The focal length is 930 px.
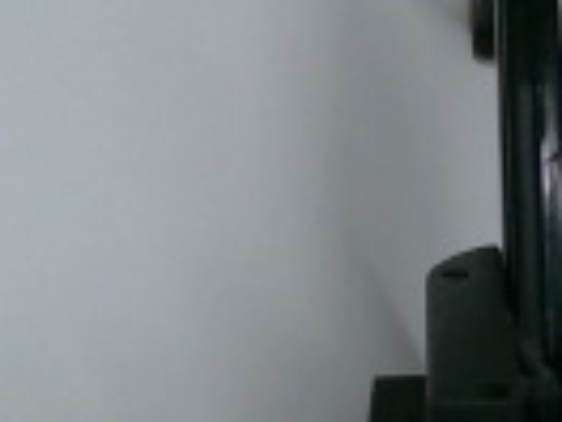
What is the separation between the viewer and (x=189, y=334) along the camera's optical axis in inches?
7.21

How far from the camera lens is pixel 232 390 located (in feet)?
0.59

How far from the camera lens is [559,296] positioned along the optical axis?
95 millimetres

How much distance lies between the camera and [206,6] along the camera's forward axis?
0.655ft

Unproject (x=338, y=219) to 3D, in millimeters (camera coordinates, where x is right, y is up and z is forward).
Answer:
(12, -2, 192)

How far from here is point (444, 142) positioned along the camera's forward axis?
0.20 metres

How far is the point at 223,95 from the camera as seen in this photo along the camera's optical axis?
19.5cm

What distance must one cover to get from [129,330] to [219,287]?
0.02m

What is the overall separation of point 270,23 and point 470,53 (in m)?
0.04

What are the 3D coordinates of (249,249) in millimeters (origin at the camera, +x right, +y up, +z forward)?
(-6, -8, 188)

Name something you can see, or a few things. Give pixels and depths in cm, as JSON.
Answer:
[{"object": "lid", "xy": [197, 176], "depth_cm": 19.1}]

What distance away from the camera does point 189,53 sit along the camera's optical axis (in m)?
0.20

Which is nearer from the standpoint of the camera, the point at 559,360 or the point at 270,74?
the point at 559,360

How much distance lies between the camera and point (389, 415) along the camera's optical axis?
3.44 inches

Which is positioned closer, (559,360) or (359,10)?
(559,360)

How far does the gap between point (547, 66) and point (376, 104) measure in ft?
0.30
